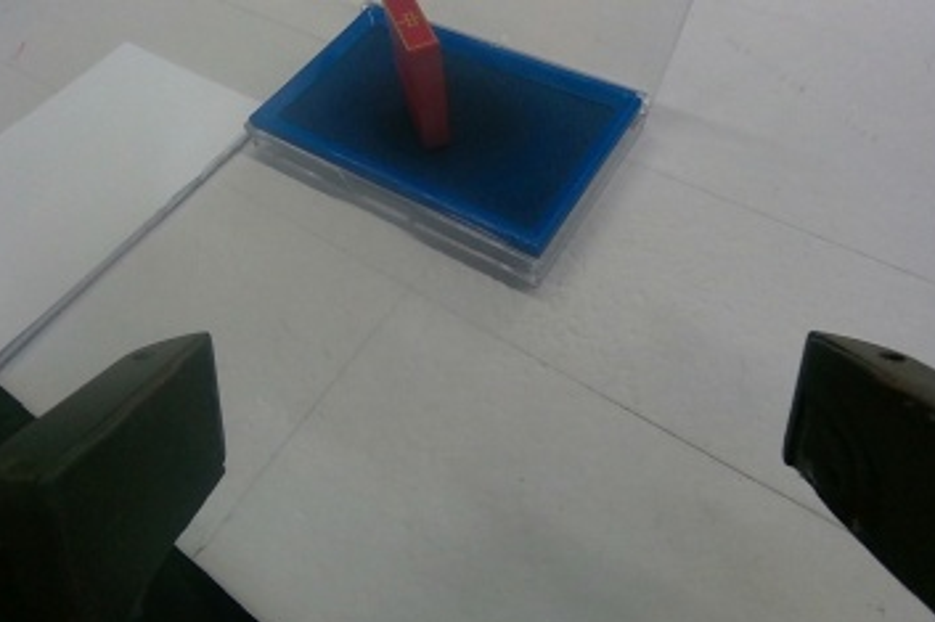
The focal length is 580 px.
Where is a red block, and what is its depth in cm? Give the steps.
Pixel: (414, 64)
Edges: (401, 76), (442, 67)
Size in the image = √((442 − 401)² + (76 − 67)²) = 42 px
Actual size ≈ 1.4 cm
Distance from the camera = focal length × actual size / size in the image = 580 × 1.4 / 42 = 19.3 cm
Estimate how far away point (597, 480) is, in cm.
16.4
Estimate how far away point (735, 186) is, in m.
0.21
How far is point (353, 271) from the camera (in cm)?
20.7
